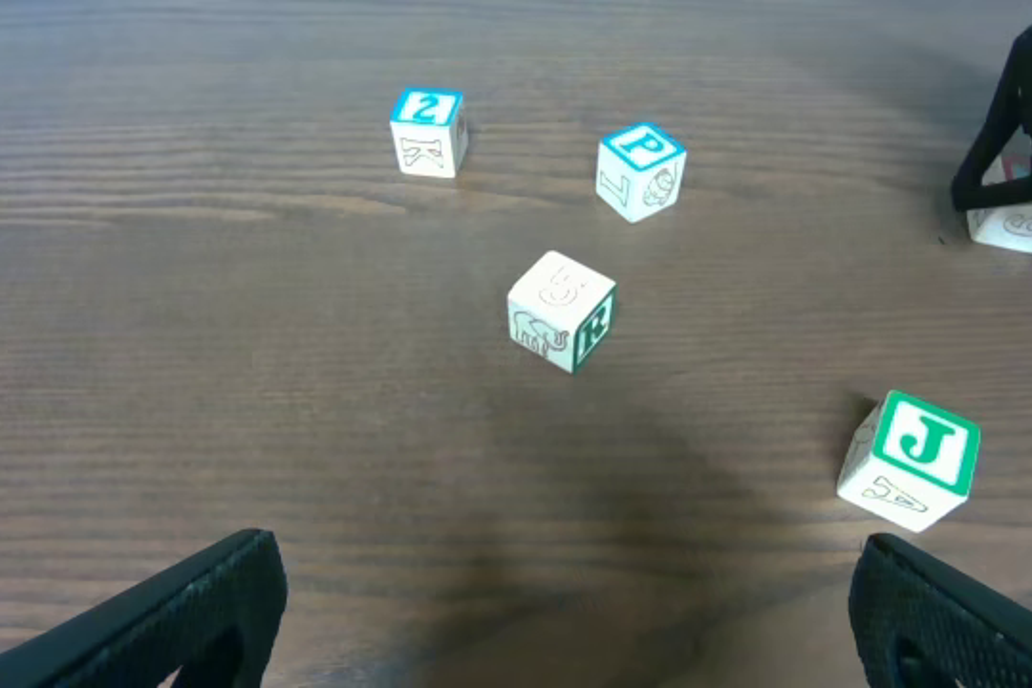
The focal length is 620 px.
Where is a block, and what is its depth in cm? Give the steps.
Pixel: (912, 455)
Opposite edges: (888, 518), (937, 408)
Size in the image = sqrt((937 - 888)^2 + (518 - 408)^2) = 120 px
Real size: about 4.0 cm
Depth = focal length * real size / size in the image = 620 * 4.0 / 120 = 20.7 cm
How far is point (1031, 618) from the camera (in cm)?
6.7
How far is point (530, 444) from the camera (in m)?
0.226
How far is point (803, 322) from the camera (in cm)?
26.4
